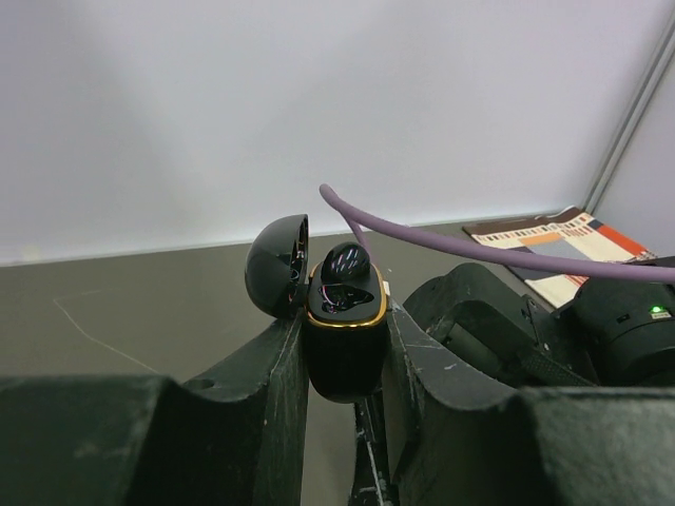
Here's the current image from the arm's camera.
Depth of the spot at pixel (x=634, y=45) from the viewer? -> Approx. 0.779 m
Work out how far the lid located at (x=277, y=267) is from the camera's viewpoint. -> Approx. 0.106 m
Is the spot at pixel (x=215, y=99) farther from the camera than the black charging case located at (x=343, y=338), or is it the other way around? -> The spot at pixel (x=215, y=99)
Is the spot at pixel (x=272, y=164) in front of the spot at pixel (x=62, y=113), as seen from the camera? Reply YES or NO. -> NO
Who's closer to the camera, the spot at pixel (x=245, y=125) or the spot at pixel (x=333, y=284)? -> The spot at pixel (x=333, y=284)
Tell me how far into the scene the spot at pixel (x=215, y=33) sits, measured from the camera. -> Approx. 0.532 m
